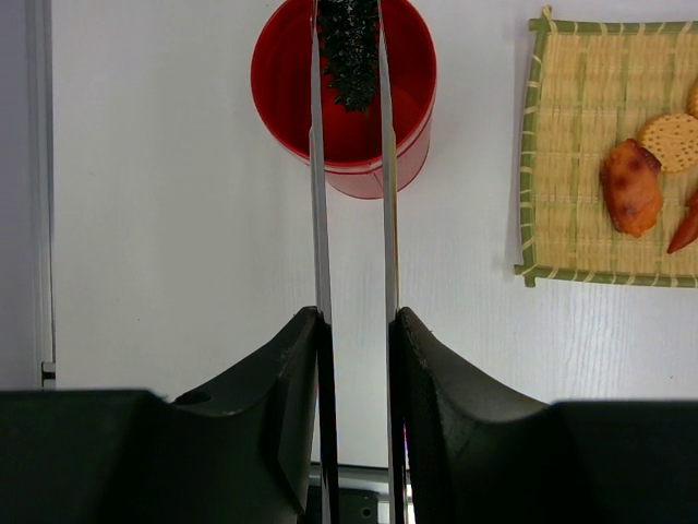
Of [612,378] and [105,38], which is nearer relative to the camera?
[612,378]

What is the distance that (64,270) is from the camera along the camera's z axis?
1.425 feet

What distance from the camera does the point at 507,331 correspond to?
37.2cm

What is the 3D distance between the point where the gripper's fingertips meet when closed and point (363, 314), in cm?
24.2

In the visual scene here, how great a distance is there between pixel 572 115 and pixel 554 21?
75 millimetres

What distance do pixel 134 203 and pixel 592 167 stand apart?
423 mm

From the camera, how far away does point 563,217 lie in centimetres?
35.5

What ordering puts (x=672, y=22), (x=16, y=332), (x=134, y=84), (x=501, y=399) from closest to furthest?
(x=501, y=399) < (x=672, y=22) < (x=134, y=84) < (x=16, y=332)

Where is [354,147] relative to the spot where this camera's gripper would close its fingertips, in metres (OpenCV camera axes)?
(-0.001, -0.117, 0.213)

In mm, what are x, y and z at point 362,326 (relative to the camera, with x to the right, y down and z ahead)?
(7, 59, 390)

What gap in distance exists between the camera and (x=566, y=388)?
366mm

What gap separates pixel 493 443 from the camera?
42mm

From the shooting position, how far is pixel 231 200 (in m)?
0.404

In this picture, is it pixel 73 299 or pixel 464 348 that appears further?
pixel 73 299

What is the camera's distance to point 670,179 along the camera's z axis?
1.133 feet

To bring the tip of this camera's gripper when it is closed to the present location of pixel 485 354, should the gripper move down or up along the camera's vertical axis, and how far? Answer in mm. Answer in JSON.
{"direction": "down", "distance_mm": 62}

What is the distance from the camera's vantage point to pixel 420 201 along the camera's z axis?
14.91 inches

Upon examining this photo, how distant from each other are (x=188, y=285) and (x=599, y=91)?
1.329ft

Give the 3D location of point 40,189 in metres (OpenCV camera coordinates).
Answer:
(-0.325, -0.076, 0.437)

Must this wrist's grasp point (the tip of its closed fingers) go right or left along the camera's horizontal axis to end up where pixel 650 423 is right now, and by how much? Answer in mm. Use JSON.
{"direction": "right", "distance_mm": 22}

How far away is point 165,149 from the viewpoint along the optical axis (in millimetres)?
413

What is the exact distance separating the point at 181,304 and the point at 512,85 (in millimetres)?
364

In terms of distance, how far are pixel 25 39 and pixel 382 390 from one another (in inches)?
19.99

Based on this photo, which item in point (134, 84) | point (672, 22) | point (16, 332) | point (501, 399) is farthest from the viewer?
point (16, 332)

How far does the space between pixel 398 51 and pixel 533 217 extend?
0.567 ft

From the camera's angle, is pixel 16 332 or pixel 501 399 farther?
pixel 16 332

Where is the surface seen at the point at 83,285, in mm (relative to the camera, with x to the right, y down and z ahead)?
(-277, 23, 431)
